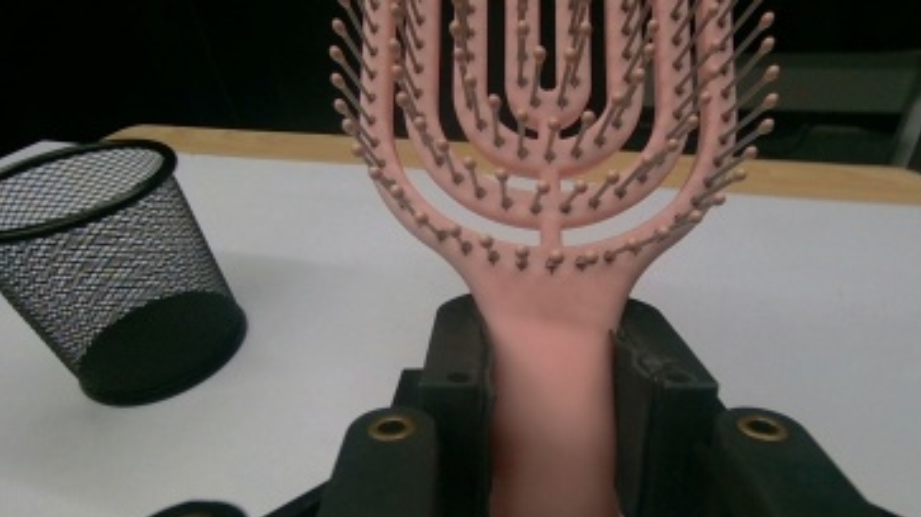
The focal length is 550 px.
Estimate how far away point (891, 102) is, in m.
1.44
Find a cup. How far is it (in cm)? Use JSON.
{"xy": [79, 234], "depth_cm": 21.4}
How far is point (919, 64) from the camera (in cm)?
136.7
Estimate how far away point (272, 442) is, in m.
0.24
